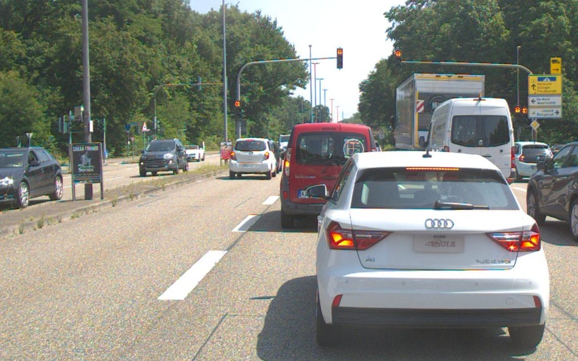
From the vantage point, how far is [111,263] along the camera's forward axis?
10364 mm

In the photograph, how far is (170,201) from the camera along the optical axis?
67.2 feet

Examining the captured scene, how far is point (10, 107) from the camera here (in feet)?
253

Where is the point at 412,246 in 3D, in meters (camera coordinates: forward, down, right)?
(5.74, 0.44, 0.86)

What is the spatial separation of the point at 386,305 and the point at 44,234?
28.8 feet

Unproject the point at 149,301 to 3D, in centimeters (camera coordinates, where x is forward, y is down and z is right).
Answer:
(798, 108, -130)

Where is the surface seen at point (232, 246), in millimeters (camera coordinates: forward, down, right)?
(11992, 895, -805)

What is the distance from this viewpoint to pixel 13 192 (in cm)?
2054

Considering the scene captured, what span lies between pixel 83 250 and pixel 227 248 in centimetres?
192

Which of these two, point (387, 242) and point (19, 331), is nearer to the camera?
point (387, 242)

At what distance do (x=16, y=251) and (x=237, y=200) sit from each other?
989cm

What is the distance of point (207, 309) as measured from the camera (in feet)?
24.7

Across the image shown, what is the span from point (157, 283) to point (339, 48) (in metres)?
40.4

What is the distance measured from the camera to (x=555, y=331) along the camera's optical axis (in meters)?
5.63

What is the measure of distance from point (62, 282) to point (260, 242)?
13.0ft

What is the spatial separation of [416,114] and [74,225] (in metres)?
17.5

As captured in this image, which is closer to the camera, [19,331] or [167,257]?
[19,331]

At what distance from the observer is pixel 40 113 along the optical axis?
255 feet

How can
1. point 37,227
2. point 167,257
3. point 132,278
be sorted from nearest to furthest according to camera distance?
point 132,278
point 167,257
point 37,227

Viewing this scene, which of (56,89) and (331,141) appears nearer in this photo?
(331,141)

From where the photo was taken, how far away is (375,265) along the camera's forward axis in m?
5.71

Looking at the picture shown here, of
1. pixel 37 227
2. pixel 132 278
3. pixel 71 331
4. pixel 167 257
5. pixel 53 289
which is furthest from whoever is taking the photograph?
pixel 37 227

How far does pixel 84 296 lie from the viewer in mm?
8208
